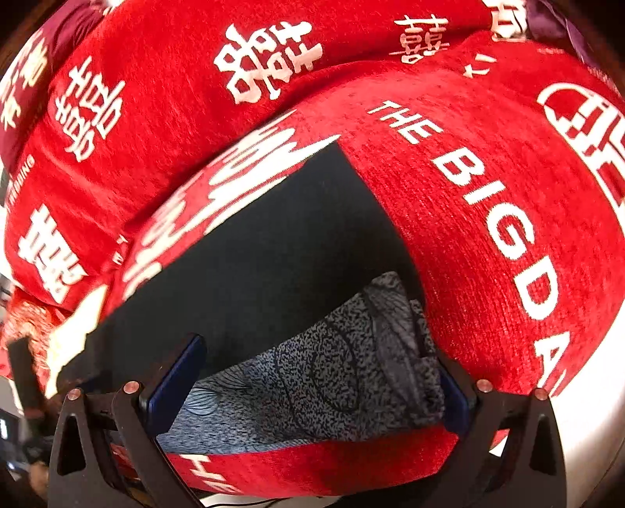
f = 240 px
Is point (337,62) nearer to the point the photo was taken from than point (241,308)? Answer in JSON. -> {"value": false}
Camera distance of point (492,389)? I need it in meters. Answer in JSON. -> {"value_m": 0.058}
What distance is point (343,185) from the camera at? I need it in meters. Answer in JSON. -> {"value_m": 0.113}
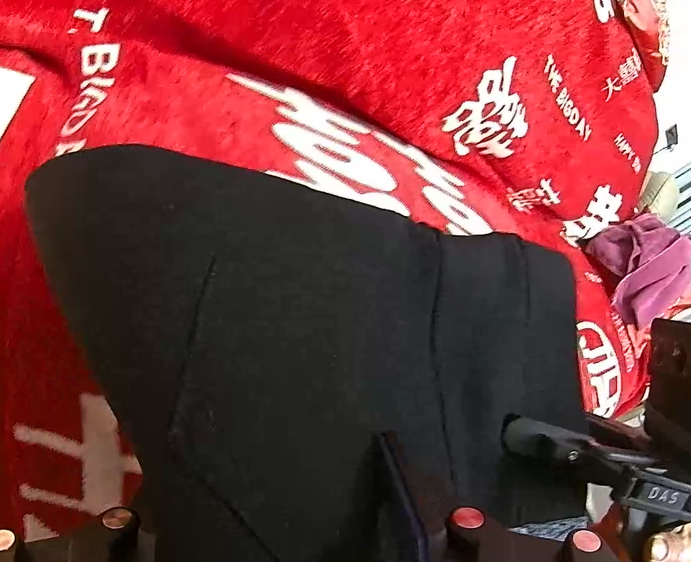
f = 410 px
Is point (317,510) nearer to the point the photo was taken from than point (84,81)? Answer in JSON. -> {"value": true}
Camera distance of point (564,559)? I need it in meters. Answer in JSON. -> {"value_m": 0.064}
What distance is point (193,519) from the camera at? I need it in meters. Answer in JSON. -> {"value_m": 0.087}
